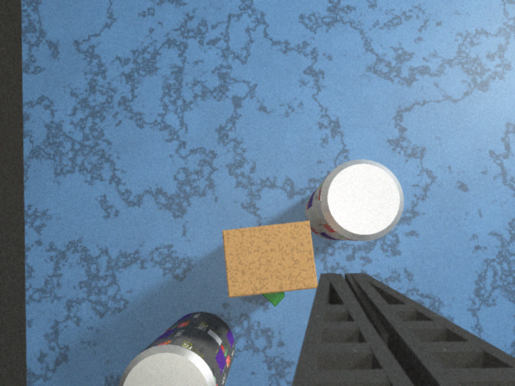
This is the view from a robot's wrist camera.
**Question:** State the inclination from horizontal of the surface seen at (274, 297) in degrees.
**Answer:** 0

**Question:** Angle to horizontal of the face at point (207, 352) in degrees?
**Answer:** 90

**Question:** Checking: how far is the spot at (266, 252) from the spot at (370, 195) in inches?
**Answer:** 3

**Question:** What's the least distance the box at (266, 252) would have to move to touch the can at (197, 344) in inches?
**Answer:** 2

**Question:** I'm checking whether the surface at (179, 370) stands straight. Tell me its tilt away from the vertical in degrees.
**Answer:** 90

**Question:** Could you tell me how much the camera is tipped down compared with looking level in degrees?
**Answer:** 83

